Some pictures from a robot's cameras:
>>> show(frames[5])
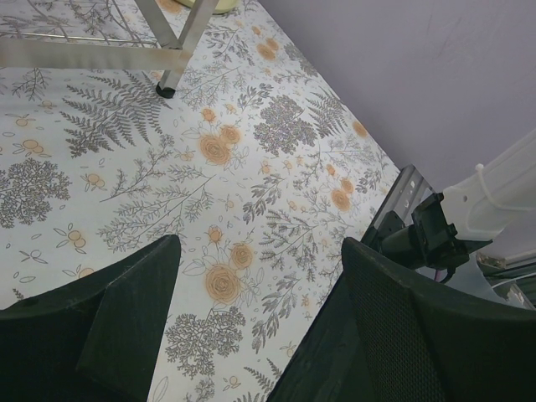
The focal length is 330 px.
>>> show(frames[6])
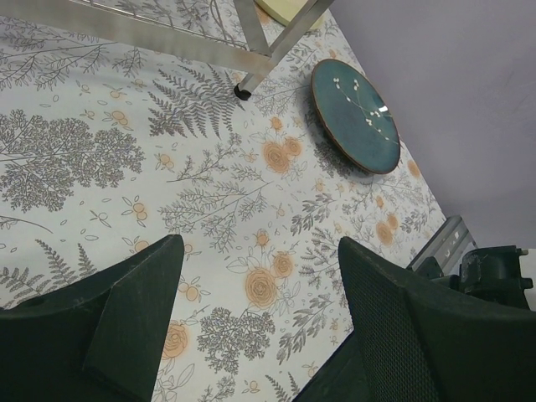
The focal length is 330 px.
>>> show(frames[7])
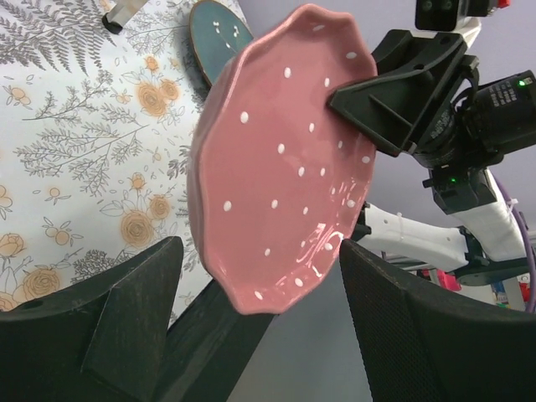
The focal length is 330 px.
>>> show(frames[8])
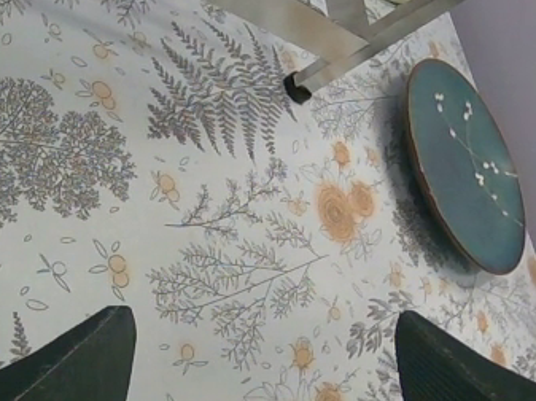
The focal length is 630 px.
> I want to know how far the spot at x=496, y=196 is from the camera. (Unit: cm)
64.7
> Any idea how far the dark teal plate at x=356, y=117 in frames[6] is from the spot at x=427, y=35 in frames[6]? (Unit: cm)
23.2
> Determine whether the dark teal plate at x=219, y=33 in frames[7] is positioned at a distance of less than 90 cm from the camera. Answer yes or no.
yes
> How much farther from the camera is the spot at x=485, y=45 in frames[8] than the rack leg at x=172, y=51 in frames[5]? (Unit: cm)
42.9
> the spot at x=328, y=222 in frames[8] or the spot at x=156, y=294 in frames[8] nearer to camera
spot at x=156, y=294 in frames[8]
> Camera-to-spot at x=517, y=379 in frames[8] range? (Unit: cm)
9.5
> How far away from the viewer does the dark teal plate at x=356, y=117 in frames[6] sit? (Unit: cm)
57.1
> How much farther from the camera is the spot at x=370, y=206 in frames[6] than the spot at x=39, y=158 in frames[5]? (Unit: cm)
22.4
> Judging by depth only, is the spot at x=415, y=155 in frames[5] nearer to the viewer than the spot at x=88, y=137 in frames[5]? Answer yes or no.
no
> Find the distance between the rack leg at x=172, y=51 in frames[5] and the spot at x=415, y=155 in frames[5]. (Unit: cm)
55.3
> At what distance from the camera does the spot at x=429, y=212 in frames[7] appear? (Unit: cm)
74.6
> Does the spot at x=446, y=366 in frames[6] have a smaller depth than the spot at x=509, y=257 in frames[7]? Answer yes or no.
yes
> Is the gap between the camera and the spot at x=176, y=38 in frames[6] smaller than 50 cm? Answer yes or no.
yes
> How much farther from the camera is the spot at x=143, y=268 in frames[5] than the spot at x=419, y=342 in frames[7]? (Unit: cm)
3.5
